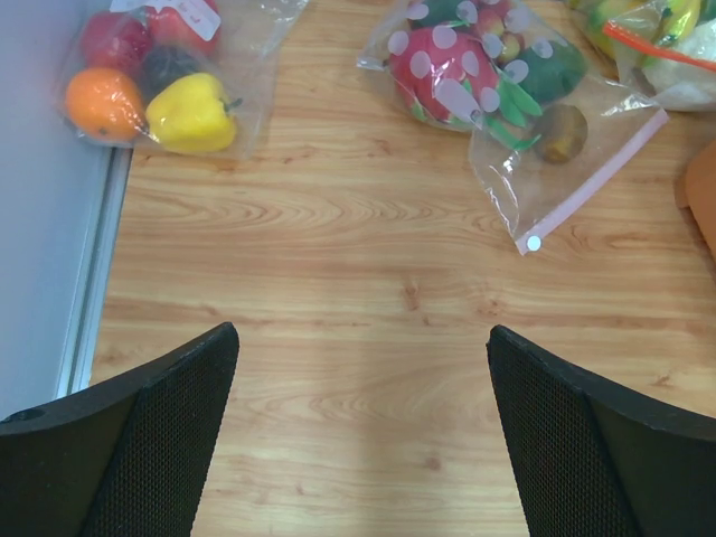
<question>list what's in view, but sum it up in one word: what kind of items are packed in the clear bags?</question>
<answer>produce</answer>
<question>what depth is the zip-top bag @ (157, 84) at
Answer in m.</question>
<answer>approx. 0.453 metres</answer>
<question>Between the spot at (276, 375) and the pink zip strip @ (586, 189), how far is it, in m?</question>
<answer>approx. 0.382 metres</answer>
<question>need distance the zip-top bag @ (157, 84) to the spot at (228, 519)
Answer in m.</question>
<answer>approx. 0.441 metres</answer>
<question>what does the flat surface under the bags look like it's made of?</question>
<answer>It looks like light wood or a wood-grain laminate.</answer>
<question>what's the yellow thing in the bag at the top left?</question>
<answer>a yellow bell pepper, maybe a toy</answer>
